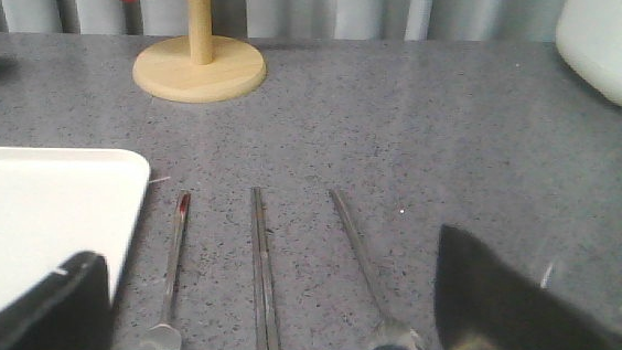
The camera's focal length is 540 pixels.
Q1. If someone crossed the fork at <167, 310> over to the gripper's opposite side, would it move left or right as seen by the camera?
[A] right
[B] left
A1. [A]

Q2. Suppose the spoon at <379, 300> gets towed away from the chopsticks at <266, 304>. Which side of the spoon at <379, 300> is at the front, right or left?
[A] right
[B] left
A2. [A]

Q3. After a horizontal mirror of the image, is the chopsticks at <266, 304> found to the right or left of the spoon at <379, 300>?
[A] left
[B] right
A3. [B]

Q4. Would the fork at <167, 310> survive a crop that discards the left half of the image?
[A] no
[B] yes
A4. [A]

